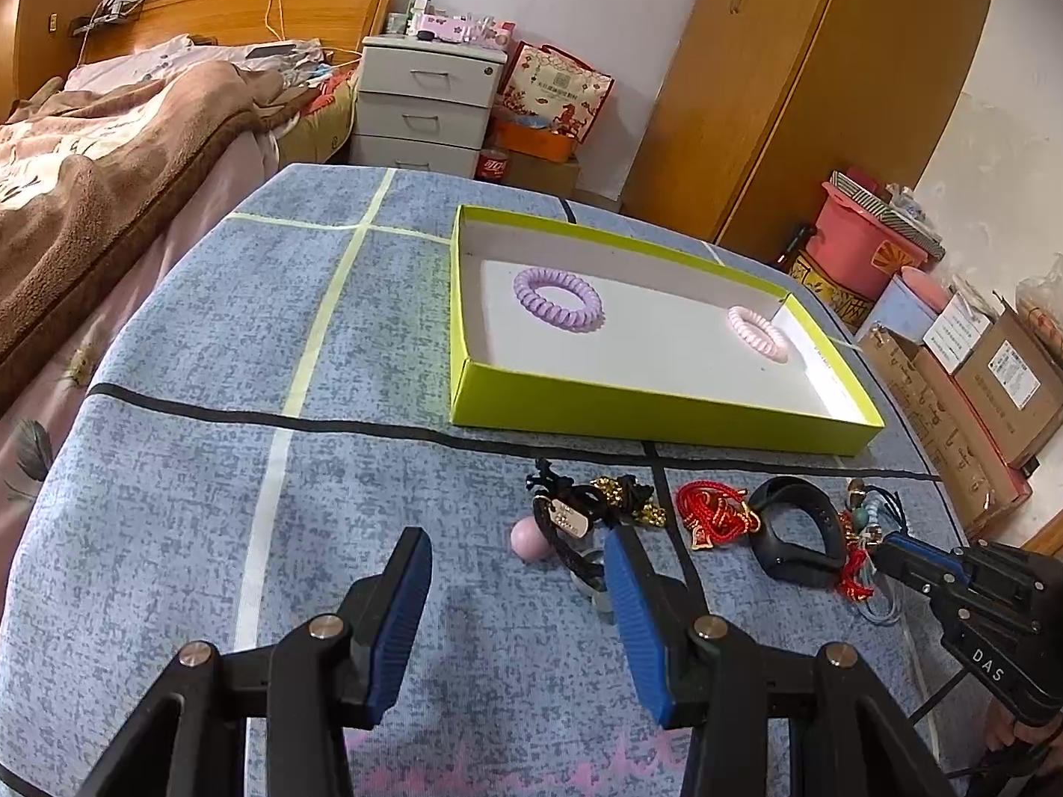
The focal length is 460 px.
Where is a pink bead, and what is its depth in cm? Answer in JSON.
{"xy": [528, 539], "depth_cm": 15.0}
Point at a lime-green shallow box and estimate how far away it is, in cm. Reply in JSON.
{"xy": [643, 410], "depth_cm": 18.8}
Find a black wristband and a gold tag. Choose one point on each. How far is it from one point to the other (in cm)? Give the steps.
Black wristband: at (796, 530), depth ~ 19.7 cm
Gold tag: at (572, 519), depth ~ 15.8 cm
Difference in the image plane ~ 12.4 cm
Depth difference = 19.7 - 15.8 = 3.9 cm
Distance = sqrt(difference in the image plane**2 + depth difference**2) = sqrt(12.4**2 + 3.9**2) = 13.0 cm
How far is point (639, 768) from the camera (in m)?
0.111
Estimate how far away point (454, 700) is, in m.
0.117
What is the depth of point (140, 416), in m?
0.138
